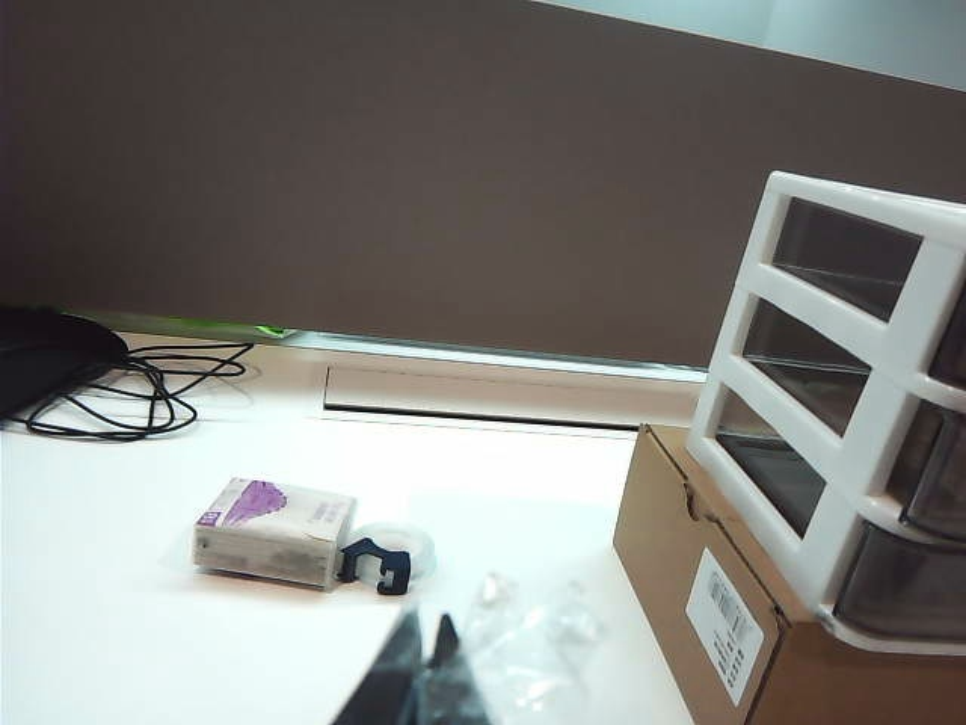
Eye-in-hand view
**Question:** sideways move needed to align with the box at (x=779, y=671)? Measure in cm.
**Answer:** right by 12.0

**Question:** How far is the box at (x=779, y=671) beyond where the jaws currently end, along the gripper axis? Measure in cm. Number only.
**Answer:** 11.6

